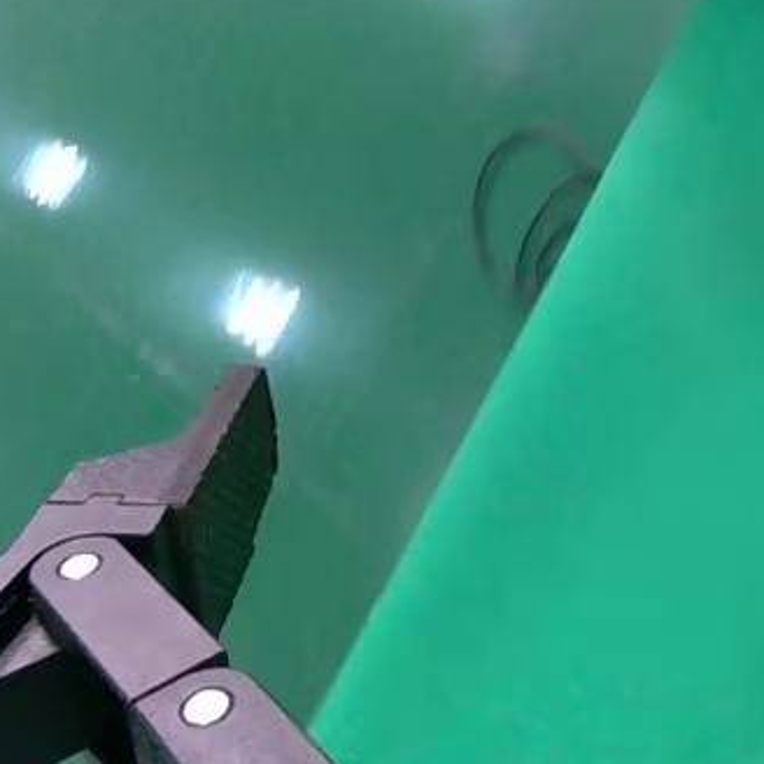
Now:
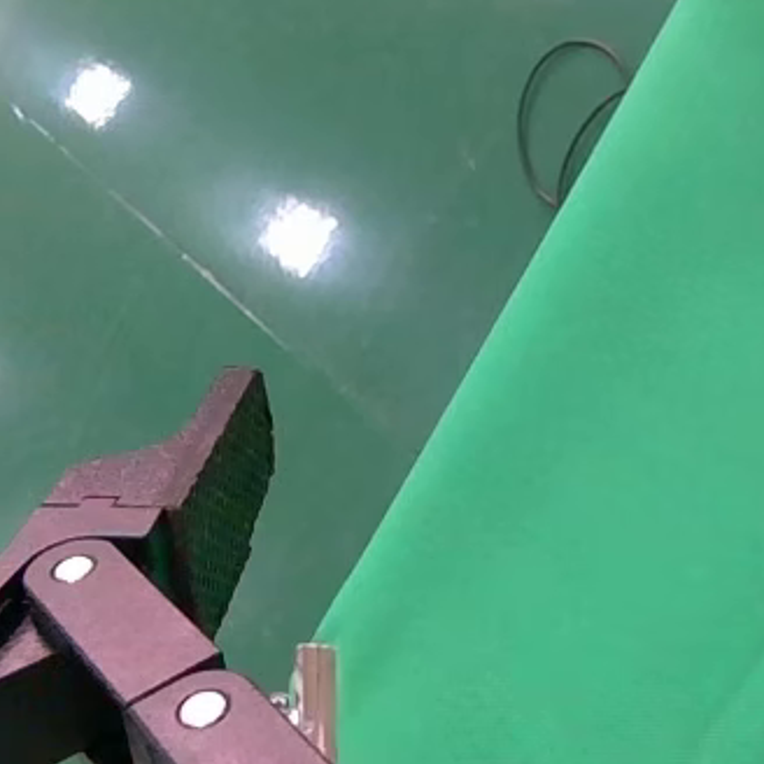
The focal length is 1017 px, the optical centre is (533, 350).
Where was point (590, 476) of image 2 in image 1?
[559, 595]
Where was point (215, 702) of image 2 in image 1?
on the gripper
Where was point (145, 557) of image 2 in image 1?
on the gripper
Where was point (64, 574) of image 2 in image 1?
on the gripper
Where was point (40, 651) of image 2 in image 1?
on the gripper
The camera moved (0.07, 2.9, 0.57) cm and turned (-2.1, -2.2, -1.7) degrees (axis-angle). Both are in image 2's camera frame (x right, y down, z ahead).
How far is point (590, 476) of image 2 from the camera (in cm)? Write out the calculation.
Same point in image 1: (559, 595)
Lens distortion: small
Corrected for the turn = (559, 595) rotated by (2.1, 2.2, 1.7) degrees = (591, 557)
Parallax in y = 557 - 476 = 81 px
Pixels from centre = 557 - 350 = 207 px
Depth = (focal length * move down - pixels from centre * move ahead) / parallax = (1017 * 2.9 - 207 * 0.57) / 81 = (2949.3 - 117.99) / 81 = 2831.31 / 81 = 35.0 cm
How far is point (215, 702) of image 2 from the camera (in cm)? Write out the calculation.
Same point in image 1: it moves with the camera, so can't triangulate
Depth by eye ~ 8.6 cm
